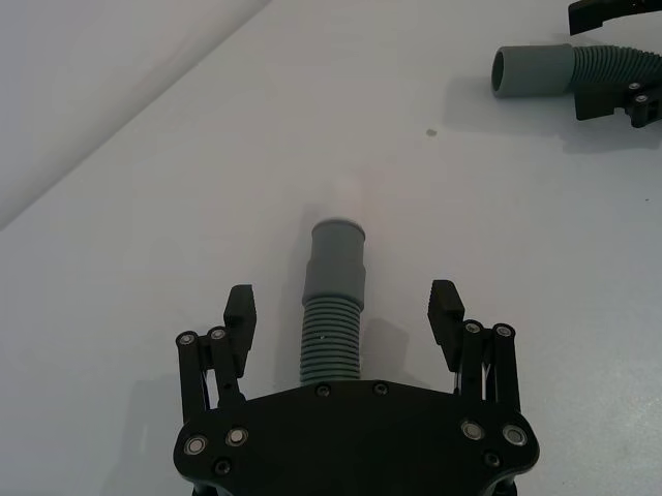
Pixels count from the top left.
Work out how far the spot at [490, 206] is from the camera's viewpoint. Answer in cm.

20.8

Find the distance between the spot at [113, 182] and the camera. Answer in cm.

19.5

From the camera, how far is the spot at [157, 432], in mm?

142

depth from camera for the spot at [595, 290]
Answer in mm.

186

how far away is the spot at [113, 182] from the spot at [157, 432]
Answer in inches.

4.7

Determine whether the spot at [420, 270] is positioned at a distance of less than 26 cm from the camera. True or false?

True.

